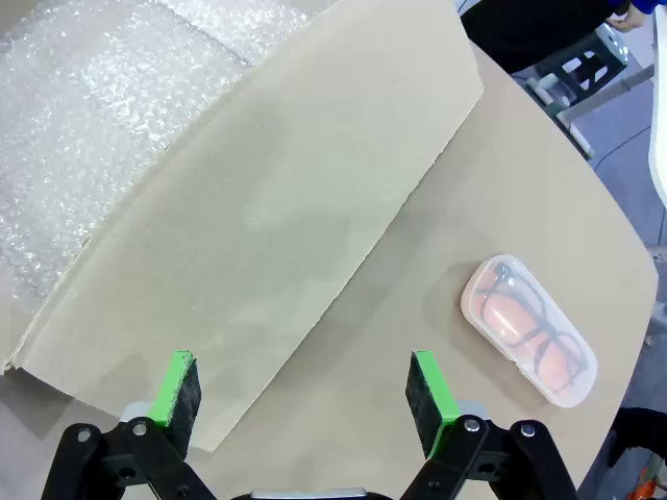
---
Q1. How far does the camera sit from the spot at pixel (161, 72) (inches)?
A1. roughly 8.9 inches

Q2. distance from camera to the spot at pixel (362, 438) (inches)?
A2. roughly 9.7 inches

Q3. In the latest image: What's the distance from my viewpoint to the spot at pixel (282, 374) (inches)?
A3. roughly 9.3 inches

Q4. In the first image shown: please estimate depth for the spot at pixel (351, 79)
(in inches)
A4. roughly 7.2 inches

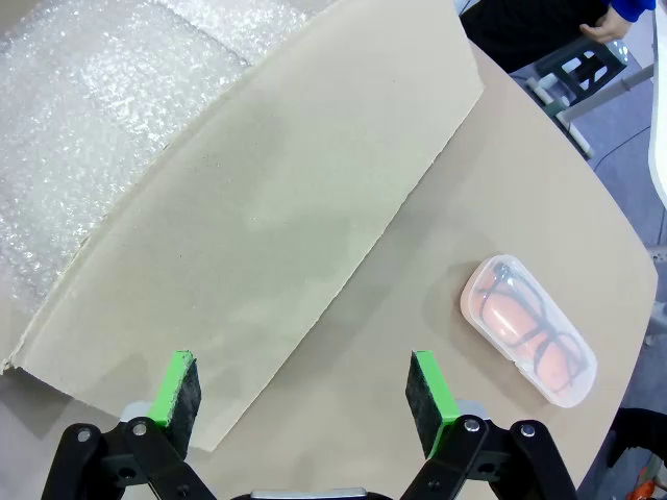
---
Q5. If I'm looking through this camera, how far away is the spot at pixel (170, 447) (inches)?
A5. roughly 3.1 inches

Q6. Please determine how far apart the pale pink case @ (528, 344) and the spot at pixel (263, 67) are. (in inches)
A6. roughly 11.2 inches

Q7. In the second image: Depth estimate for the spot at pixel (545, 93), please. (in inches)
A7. roughly 54.1 inches

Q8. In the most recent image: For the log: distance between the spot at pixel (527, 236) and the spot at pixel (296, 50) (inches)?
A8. roughly 9.7 inches

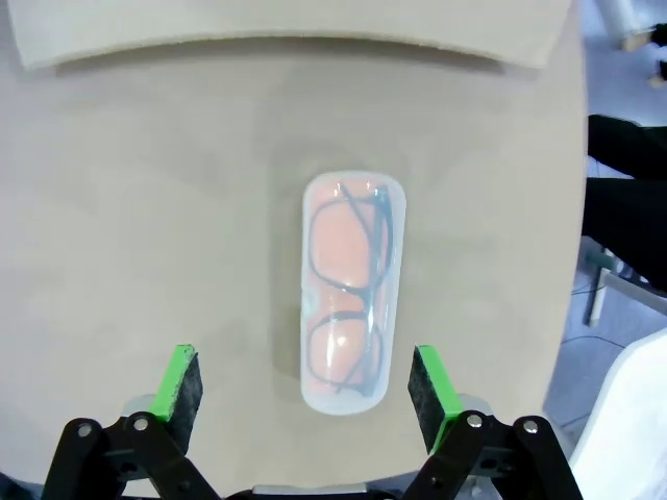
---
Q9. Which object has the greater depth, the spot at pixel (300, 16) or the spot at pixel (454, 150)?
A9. the spot at pixel (454, 150)

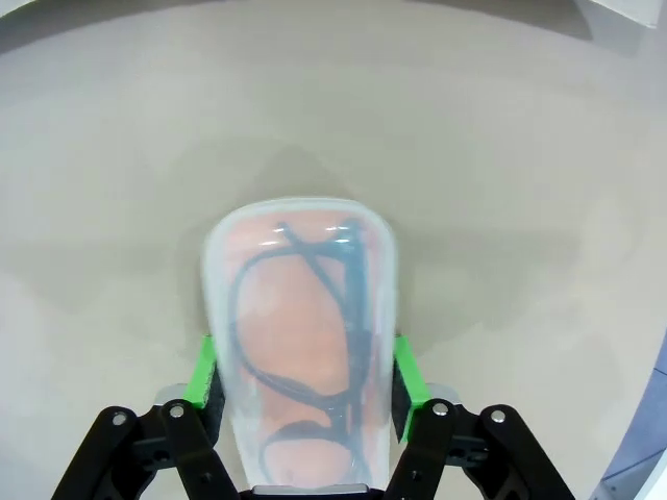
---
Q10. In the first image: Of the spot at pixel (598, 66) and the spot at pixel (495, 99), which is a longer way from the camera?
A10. the spot at pixel (598, 66)

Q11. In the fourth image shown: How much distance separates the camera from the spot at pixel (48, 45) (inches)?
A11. roughly 4.2 inches

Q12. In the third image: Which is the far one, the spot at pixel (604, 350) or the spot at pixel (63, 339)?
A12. the spot at pixel (604, 350)

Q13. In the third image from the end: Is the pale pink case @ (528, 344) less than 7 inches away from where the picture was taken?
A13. nope

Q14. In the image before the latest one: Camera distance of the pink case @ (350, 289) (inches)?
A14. roughly 9.8 inches

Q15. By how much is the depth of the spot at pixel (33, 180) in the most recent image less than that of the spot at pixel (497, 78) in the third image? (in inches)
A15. 4.2 inches

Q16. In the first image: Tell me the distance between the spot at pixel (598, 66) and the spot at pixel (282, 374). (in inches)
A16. roughly 67.7 inches

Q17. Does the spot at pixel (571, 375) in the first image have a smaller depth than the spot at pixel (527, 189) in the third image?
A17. nope

